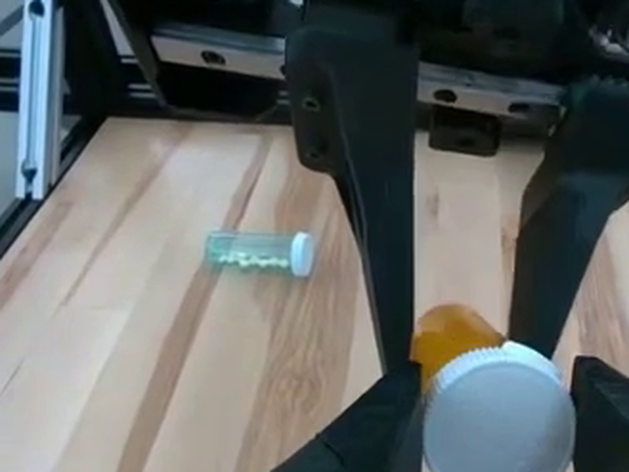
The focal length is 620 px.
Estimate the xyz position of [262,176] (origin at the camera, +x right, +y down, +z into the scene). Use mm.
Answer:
(-36, -43, 480)

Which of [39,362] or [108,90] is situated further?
[108,90]

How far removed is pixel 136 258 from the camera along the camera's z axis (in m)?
0.426

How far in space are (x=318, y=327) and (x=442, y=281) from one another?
0.083 metres

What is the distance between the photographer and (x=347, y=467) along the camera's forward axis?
6.6 centimetres

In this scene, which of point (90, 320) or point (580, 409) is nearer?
point (580, 409)

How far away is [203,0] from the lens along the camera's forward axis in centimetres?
16.1

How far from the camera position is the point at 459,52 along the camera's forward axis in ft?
0.512

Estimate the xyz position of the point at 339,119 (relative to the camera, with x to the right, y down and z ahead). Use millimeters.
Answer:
(6, -26, 142)

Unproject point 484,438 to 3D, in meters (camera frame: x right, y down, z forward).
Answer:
(0.027, 0.032, 0.093)

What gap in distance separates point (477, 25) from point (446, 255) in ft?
0.865

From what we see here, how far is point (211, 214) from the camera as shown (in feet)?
1.484

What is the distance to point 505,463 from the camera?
3.65 inches

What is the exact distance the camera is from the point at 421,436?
93 millimetres

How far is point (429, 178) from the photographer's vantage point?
460 millimetres

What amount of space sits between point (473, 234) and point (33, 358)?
0.899ft

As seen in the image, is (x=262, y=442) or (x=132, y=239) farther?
(x=132, y=239)

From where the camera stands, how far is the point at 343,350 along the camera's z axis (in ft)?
1.148

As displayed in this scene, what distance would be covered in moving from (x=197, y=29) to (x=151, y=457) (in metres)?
0.225

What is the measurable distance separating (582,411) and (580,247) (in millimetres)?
61

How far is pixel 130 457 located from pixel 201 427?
0.035 metres

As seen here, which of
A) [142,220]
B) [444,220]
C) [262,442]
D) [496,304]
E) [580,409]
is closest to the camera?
[580,409]

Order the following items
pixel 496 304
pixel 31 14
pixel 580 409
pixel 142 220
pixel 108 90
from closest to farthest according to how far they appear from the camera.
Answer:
pixel 580 409 < pixel 496 304 < pixel 142 220 < pixel 31 14 < pixel 108 90
